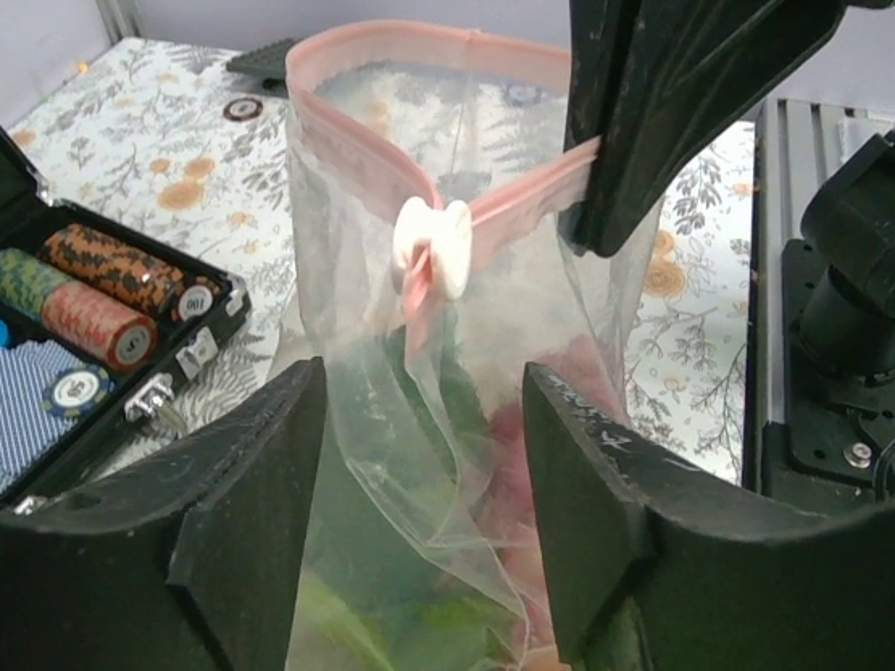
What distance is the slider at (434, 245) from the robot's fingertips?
4.3 cm.
